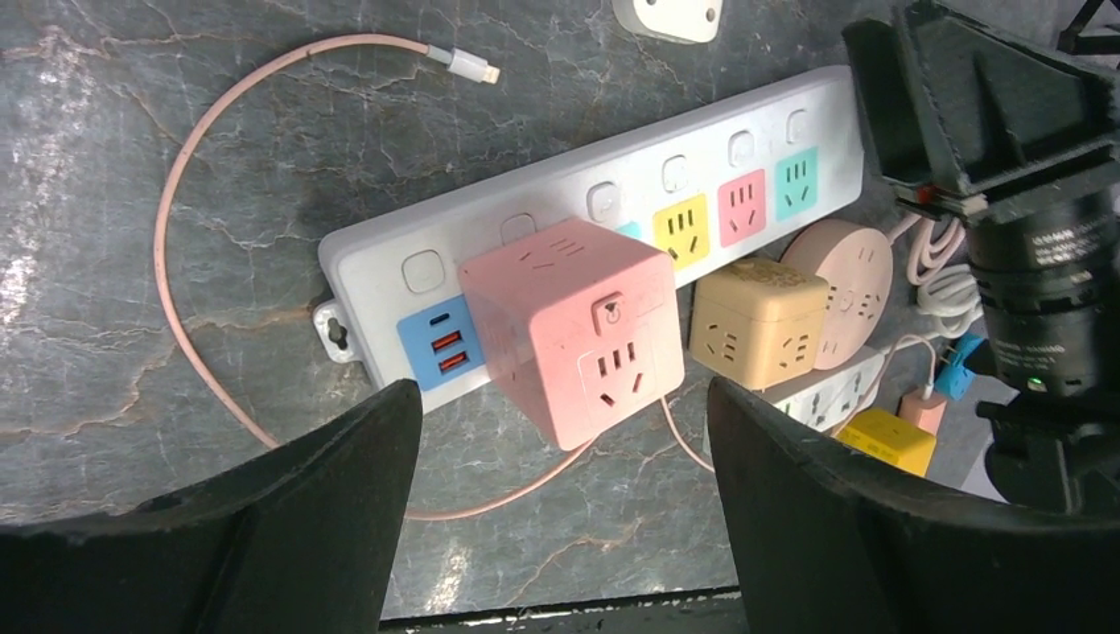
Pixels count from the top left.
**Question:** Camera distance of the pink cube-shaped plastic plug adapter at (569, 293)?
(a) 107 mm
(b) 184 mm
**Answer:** (b) 184 mm

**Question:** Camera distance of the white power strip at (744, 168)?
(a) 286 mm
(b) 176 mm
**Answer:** (a) 286 mm

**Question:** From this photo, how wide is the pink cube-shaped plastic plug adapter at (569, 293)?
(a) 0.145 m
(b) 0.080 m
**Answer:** (b) 0.080 m

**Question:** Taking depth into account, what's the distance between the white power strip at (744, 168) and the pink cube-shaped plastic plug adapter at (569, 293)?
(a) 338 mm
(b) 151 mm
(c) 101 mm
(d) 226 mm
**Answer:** (b) 151 mm

